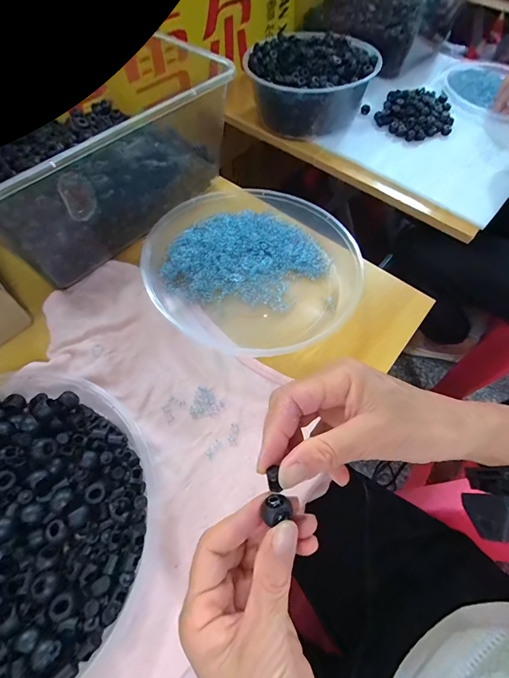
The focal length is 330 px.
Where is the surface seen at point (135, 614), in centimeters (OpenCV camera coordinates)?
(-8.4, 19.5, 23.4)

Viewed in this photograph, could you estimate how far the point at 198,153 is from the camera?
16.17 inches

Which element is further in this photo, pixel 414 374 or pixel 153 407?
pixel 414 374

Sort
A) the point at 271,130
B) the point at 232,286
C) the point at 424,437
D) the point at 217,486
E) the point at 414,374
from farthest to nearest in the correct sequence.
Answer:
the point at 414,374, the point at 271,130, the point at 232,286, the point at 217,486, the point at 424,437

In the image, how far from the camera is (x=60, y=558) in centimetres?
24.1

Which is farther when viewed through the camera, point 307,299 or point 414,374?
point 414,374

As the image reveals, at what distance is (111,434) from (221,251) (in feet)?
0.75

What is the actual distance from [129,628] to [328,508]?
0.25 meters

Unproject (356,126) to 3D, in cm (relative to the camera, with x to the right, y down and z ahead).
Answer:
(19.7, -41.0, 63.7)

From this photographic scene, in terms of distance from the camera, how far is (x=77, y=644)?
210mm

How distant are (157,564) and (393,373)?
831mm

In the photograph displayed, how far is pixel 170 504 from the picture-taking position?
26.8 centimetres

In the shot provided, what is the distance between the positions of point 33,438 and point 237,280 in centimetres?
24.2

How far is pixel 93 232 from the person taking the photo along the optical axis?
34.1 centimetres

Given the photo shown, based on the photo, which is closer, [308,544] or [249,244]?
[308,544]

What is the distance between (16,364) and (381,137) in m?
0.70

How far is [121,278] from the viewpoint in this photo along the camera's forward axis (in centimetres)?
37.4

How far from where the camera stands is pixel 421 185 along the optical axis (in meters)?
0.62

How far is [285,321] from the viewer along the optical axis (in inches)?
14.01

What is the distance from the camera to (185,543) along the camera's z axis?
26.0 centimetres

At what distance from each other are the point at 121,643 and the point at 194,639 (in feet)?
0.29

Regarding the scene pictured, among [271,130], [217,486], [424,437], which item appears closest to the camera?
[424,437]

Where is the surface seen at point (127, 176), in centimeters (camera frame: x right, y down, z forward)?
(-12.7, -16.2, 32.9)
